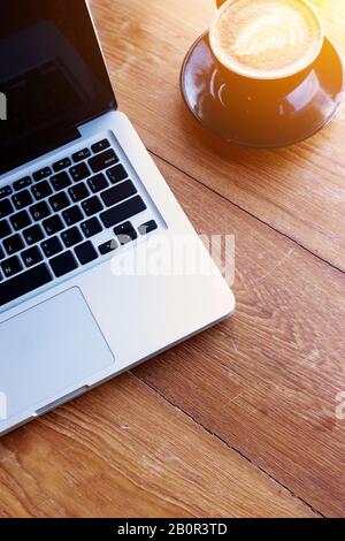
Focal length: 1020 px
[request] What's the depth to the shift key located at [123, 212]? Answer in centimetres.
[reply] 92
